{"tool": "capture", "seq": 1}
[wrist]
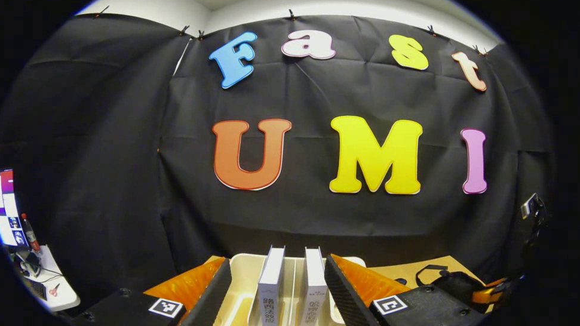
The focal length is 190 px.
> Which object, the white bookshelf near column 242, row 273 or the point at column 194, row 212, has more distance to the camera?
point at column 194, row 212
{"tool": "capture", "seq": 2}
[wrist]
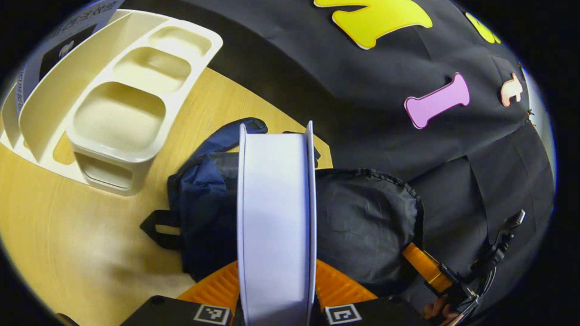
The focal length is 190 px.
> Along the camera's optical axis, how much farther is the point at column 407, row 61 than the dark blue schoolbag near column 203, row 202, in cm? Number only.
12.0
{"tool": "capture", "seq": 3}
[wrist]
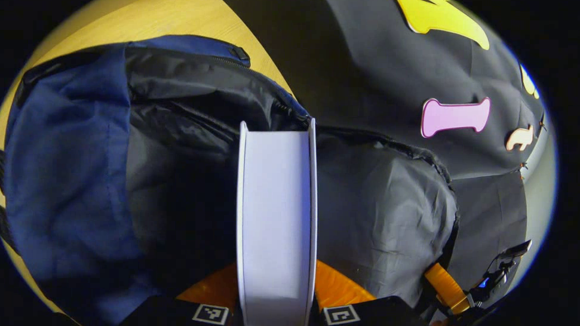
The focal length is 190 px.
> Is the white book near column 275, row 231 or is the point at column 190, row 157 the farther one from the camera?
point at column 190, row 157
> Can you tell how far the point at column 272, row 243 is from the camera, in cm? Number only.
8.4
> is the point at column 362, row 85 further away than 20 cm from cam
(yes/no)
yes
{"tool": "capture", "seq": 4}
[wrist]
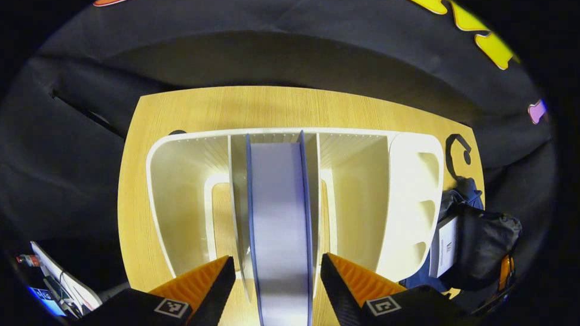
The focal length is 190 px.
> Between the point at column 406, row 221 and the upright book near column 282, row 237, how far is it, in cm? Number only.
17.3
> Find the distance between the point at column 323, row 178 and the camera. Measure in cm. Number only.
33.9
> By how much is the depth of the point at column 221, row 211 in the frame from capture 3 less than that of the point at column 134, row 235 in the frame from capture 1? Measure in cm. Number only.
39.2
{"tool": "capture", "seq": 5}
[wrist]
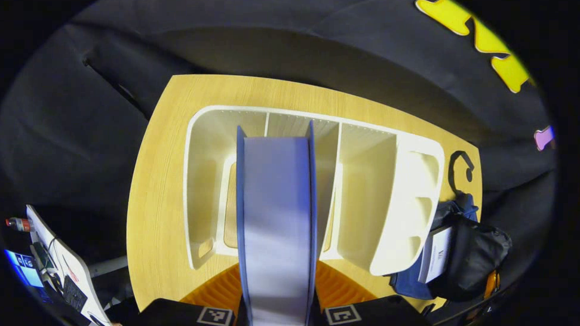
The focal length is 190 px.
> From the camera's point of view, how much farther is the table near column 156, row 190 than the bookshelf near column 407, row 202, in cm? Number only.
9.1
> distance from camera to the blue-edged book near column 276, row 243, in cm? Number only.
9.1
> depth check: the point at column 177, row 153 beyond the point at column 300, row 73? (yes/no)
no
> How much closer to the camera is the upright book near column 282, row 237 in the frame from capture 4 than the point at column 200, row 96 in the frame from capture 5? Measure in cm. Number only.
27.6
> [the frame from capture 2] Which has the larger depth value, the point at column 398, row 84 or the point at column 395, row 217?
point at column 398, row 84
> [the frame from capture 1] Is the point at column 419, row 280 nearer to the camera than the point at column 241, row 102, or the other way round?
point at column 419, row 280
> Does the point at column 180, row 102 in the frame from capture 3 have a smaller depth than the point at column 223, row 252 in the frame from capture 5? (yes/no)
yes
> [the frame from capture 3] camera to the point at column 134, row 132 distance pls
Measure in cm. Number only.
10.1
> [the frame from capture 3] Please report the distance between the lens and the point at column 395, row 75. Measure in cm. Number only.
33.8
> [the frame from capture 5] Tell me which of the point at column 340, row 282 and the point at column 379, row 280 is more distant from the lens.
point at column 379, row 280
